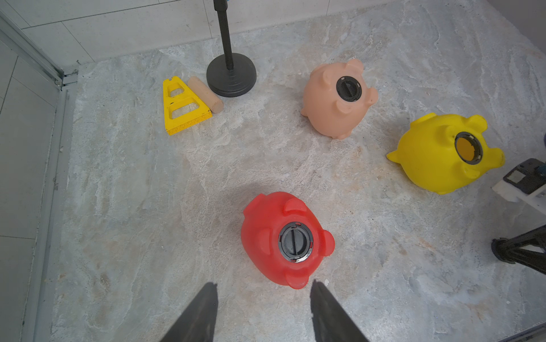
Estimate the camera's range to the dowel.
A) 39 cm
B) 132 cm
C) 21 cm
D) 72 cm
A) 39 cm
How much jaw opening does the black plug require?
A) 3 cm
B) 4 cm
B) 4 cm
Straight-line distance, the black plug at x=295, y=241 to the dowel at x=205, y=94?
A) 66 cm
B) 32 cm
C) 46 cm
B) 32 cm
